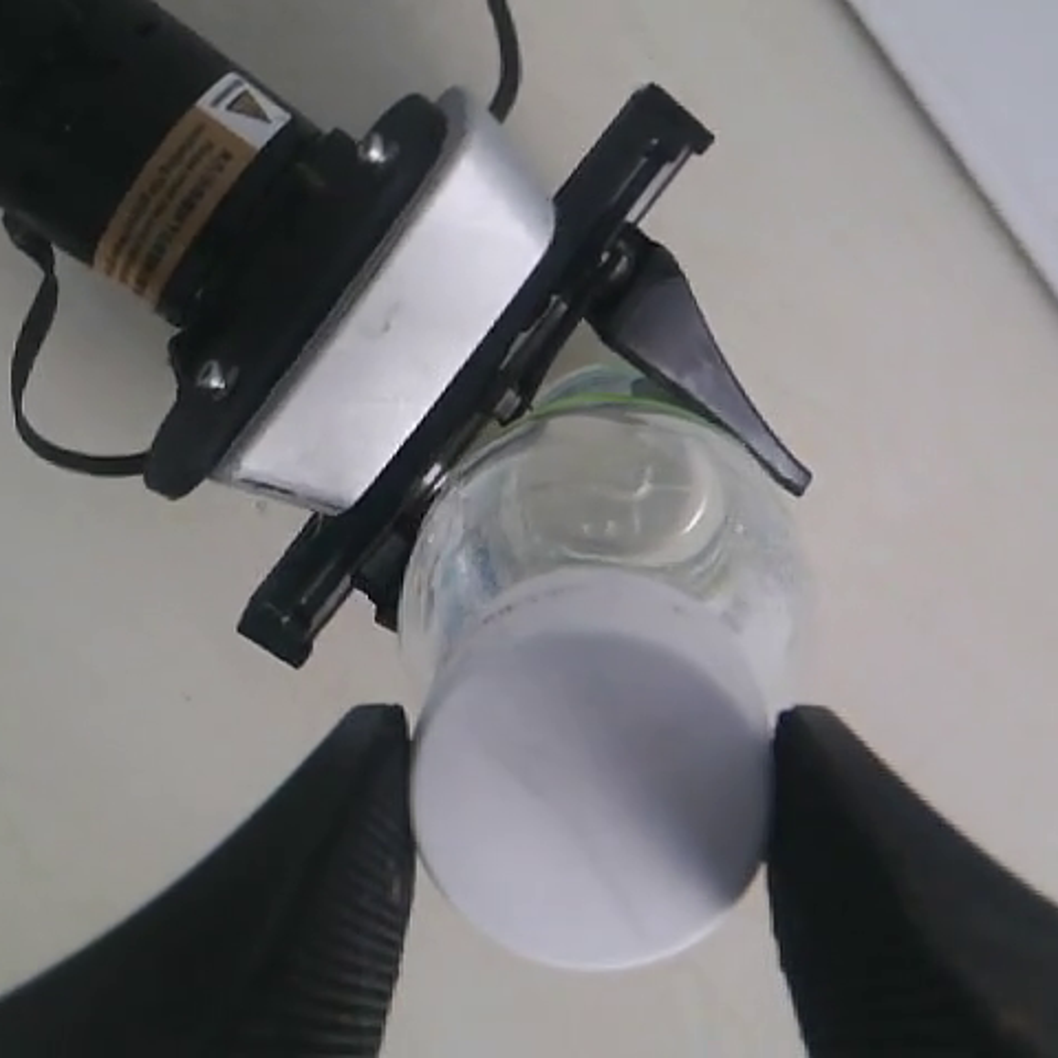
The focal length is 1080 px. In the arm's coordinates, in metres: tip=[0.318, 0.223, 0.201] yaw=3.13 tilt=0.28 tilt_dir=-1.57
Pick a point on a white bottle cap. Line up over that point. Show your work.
White bottle cap: at (589, 799)
Where the gripper would land: (574, 532)
Gap right in the image ≈ -0.001 m
Gap up in the image ≈ 0.006 m, after correcting for the viewing angle (in raw pixels, the point is below the landing spot)
Image right, in the arm's axes = (cos(yaw), sin(yaw)) = (cos(3.13), sin(3.13)) = (-1.000, 0.012)
Image up, in the arm's axes = (-sin(yaw), cos(yaw)) = (-0.012, -1.000)
Move = gap right · image right + gap up · image up = -0.001 · (-1.000, 0.012) + 0.006 · (-0.012, -1.000) = (0.001, -0.006) m
New position = tip + move = (0.318, 0.223) + (0.001, -0.006) = (0.319, 0.217) m
Distance to move = √(0.001² + (-0.006)²) = 0.006 m
Lined up already (within 0.02 m)? 0.006 < 0.02, so yes
